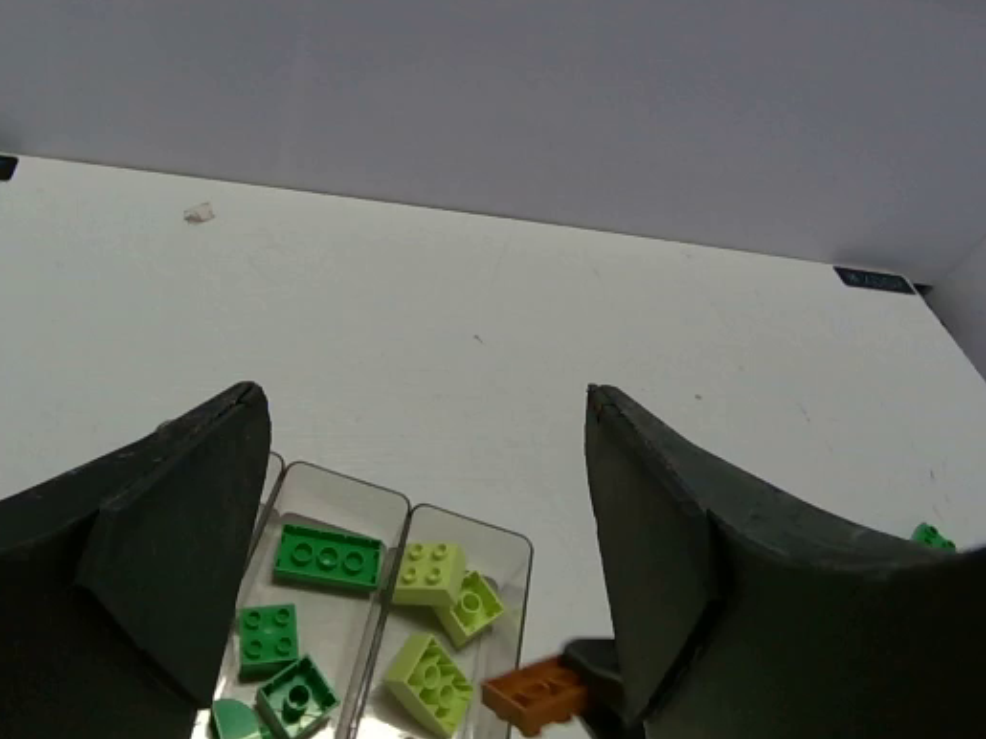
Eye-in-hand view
the dark green lego at (267, 627) distance (gripper tips) ... 32.2 centimetres.
side shift to align with the orange-brown lego at (538, 694) ... Right: 4.1 centimetres.
the orange-brown lego at (538, 694) observed depth ... 29.8 centimetres.
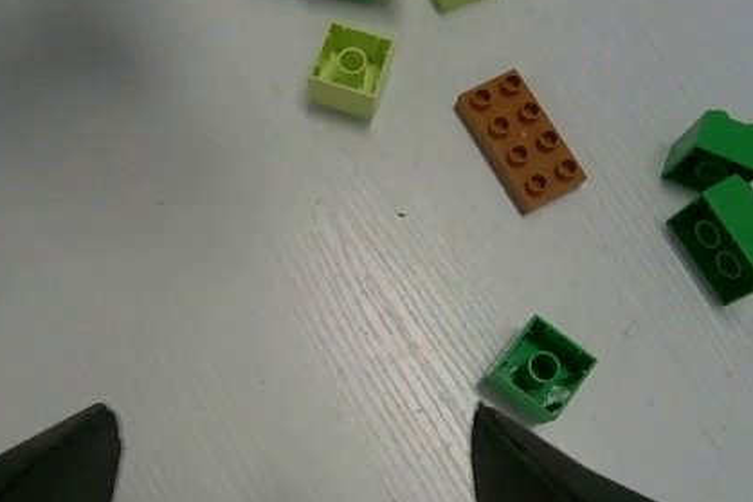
the orange-brown lego at (512, 128) distance (gripper tips) ... 22.9 centimetres.
side shift to align with the dark green lego at (728, 236) ... Right: 17.6 centimetres.
the dark green lego at (728, 236) observed depth ... 29.4 centimetres.
